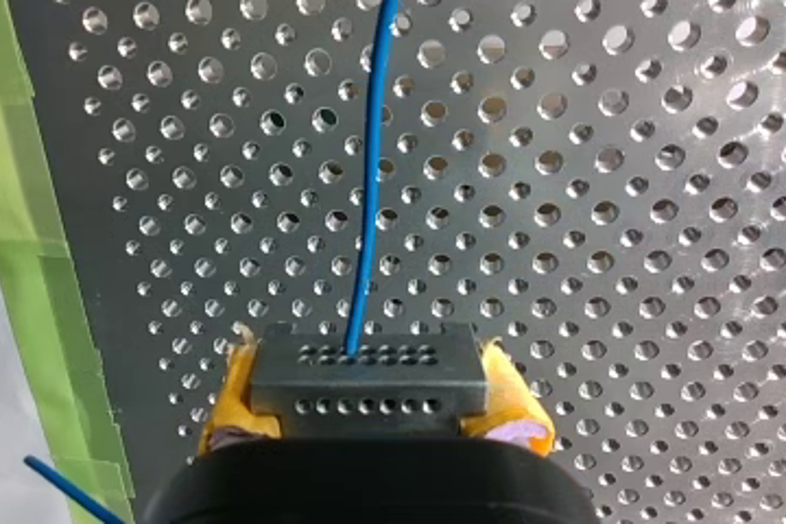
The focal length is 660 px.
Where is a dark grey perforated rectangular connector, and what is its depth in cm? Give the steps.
Pixel: (400, 389)
Endpoints: (252, 379), (483, 379)
Span in pixels = 483 - 252 = 231 px
Actual span ≈ 4.0 cm
Depth = focal length * actual span / span in pixels = 660 * 4.0 / 231 = 11.4 cm
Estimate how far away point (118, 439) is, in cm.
33.9
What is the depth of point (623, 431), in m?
0.287
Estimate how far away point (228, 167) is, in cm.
25.6
